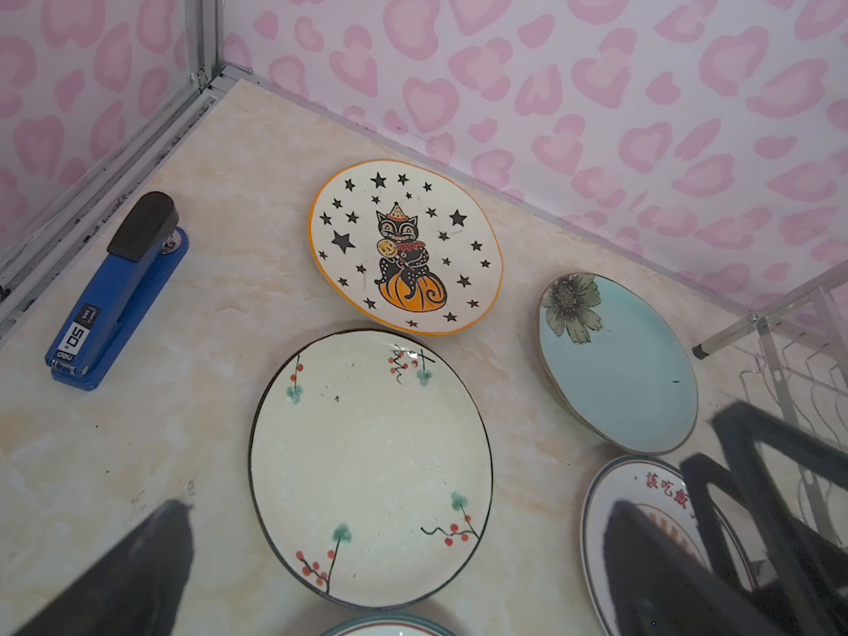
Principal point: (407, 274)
Vector, fingertips to the blue stapler, camera axes x right, y down, z forward, cm.
Answer:
[-19.3, -7.4, 25.0]
